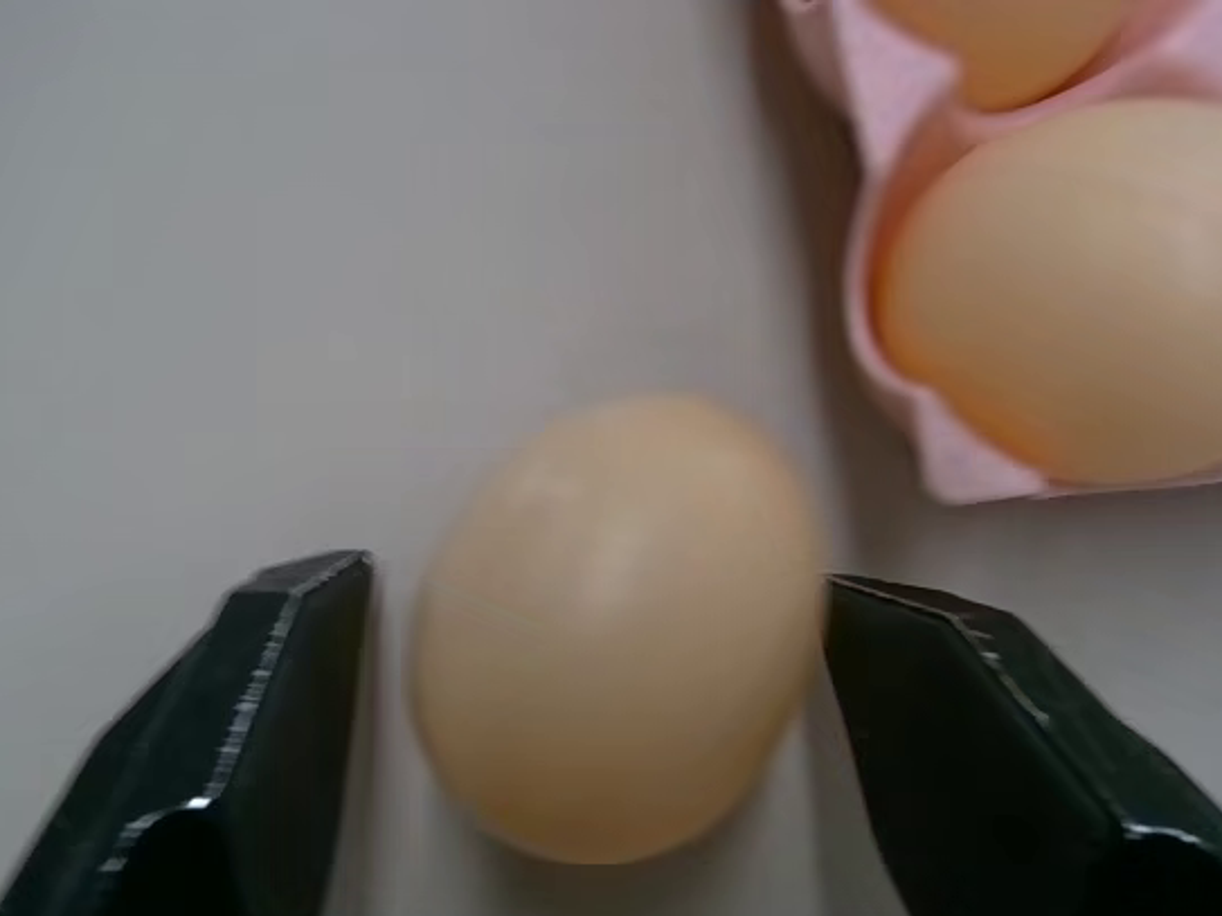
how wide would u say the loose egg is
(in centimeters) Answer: 3.7 cm
